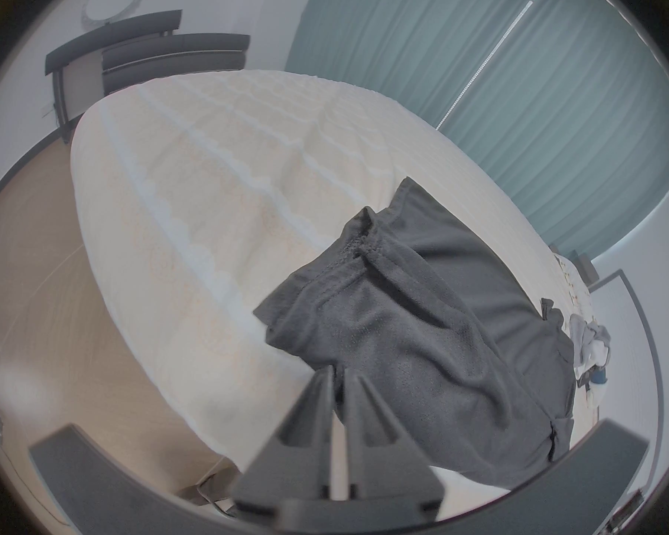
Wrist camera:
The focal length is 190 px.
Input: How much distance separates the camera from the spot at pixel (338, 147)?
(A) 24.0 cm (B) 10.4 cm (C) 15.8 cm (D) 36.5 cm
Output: A
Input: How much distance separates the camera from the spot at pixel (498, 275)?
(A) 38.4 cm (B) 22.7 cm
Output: B
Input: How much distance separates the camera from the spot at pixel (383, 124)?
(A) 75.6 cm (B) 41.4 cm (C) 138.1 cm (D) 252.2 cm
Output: B
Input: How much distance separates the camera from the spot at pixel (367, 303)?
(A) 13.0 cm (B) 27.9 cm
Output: A
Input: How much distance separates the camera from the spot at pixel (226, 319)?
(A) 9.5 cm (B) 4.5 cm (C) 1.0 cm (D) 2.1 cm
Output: A
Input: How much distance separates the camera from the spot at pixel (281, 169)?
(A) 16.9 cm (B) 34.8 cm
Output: A
